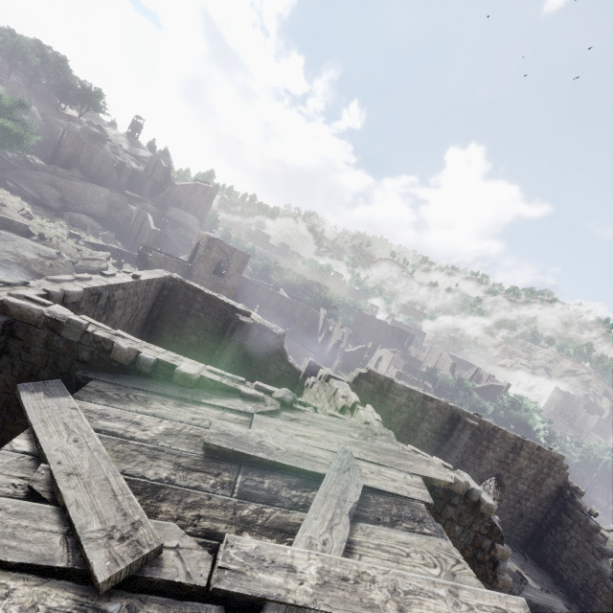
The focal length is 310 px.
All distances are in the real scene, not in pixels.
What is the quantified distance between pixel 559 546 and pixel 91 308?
96.2 feet

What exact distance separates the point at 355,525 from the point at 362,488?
2.74ft

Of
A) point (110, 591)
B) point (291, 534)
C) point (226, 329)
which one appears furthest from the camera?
point (226, 329)

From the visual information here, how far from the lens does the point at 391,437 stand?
7.48 m

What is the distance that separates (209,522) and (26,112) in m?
90.4

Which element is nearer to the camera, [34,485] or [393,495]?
[34,485]

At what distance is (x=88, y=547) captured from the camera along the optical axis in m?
3.40

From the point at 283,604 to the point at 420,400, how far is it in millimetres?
16621

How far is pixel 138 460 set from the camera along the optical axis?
16.3 feet

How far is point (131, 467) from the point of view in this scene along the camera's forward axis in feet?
15.8

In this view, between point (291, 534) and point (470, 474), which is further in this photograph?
point (470, 474)

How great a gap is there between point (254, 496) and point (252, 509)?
0.73ft

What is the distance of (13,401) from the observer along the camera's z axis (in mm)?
6738

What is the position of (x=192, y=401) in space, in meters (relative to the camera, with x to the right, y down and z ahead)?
(-2.50, 2.09, 6.71)

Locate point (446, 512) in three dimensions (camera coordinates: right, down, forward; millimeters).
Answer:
(3852, 5666, 8414)

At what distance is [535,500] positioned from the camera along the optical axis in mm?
20438

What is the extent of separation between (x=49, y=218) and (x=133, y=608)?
57941 millimetres

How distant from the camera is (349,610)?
144 inches

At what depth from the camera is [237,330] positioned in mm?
16125

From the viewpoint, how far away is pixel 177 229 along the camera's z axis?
68.4 m

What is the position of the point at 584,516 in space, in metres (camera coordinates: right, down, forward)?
(17.32, 13.09, 19.08)

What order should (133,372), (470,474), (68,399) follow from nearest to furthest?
(68,399) → (133,372) → (470,474)

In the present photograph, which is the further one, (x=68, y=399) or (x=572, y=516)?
(x=572, y=516)
